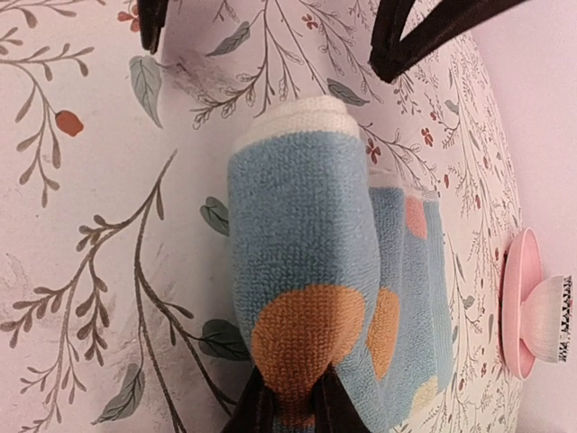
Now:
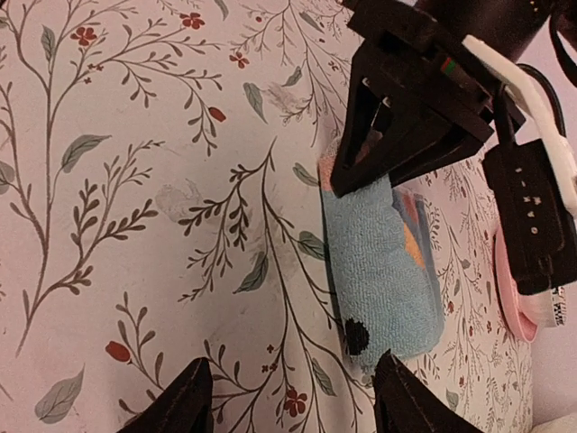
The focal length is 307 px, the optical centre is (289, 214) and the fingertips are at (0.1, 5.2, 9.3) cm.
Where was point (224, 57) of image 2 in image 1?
[108, 16]
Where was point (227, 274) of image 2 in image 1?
[79, 400]
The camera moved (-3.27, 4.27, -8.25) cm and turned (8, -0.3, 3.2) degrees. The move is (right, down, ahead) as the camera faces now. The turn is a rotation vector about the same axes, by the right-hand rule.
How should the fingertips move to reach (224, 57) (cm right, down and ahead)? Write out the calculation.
Match in image 1: (108, 16)
Lens distortion: too large to triangulate
Estimated depth ≈ 18.3 cm
Right of the camera ≈ -4.4 cm
Down from the camera ≈ -10.4 cm
Offset = (right, down, depth) - fingertips = (-4.4, -10.4, 18.3) - (0.1, 5.2, 9.3) = (-4.5, -15.6, 9.0) cm
Would closing now pinch that exact spot? no
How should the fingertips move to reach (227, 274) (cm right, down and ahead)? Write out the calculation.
Match in image 1: (79, 400)
Lens distortion: too large to triangulate
Estimated depth ≈ 14.3 cm
Right of the camera ≈ -3.0 cm
Down from the camera ≈ 2.9 cm
Offset = (right, down, depth) - fingertips = (-3.0, 2.9, 14.3) - (0.1, 5.2, 9.3) = (-3.1, -2.3, 5.0) cm
Would closing now pinch that exact spot? no
